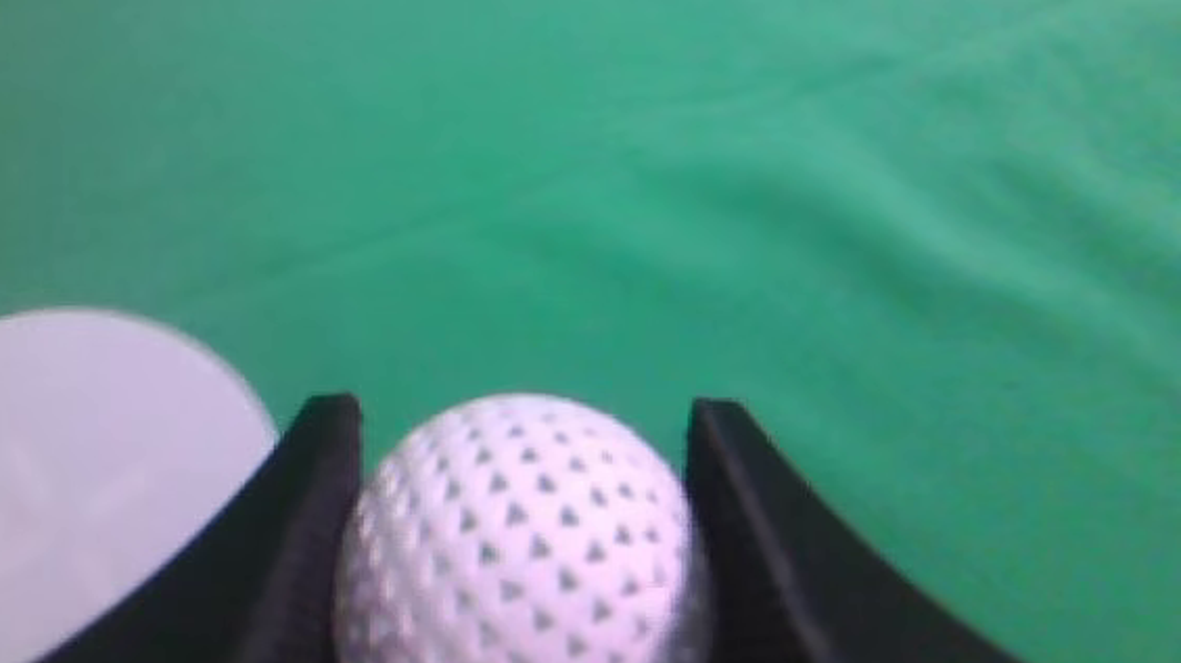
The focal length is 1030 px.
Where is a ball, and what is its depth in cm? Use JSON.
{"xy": [523, 586], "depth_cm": 9.1}
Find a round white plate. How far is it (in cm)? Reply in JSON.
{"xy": [55, 450], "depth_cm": 27.9}
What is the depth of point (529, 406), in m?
0.104
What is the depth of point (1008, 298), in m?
0.289
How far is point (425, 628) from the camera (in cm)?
9.1
